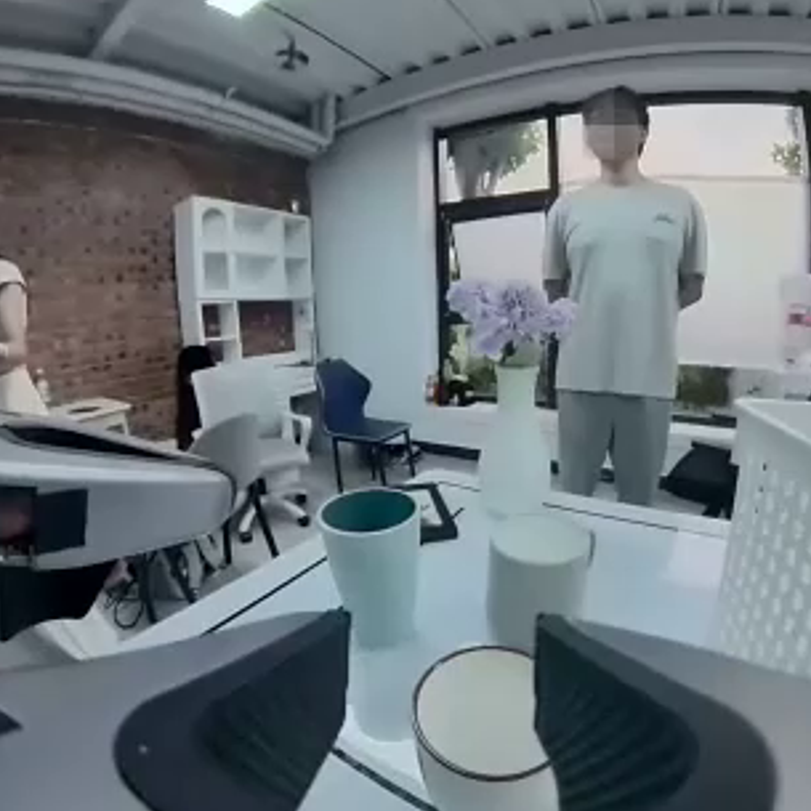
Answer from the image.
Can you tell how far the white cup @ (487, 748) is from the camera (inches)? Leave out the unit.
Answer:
5.5
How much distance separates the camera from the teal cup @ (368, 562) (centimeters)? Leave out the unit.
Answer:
28.1
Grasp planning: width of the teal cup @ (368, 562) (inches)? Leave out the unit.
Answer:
2.6
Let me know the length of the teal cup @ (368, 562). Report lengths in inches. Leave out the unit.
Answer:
5.3
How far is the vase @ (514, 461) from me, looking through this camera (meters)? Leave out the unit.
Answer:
0.520
